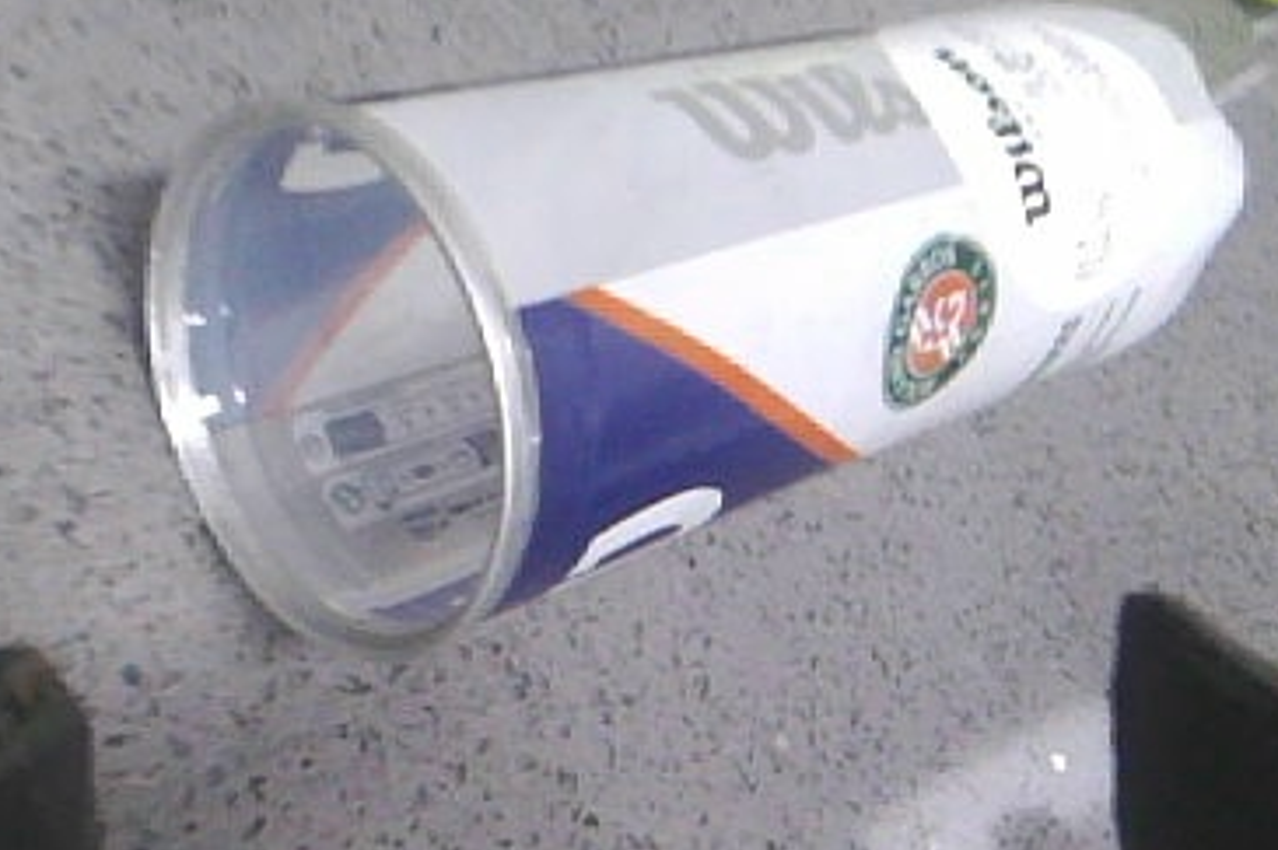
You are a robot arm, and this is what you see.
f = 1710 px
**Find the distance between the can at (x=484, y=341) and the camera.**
About 20.1 centimetres

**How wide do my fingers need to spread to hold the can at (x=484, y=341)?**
About 6.6 centimetres

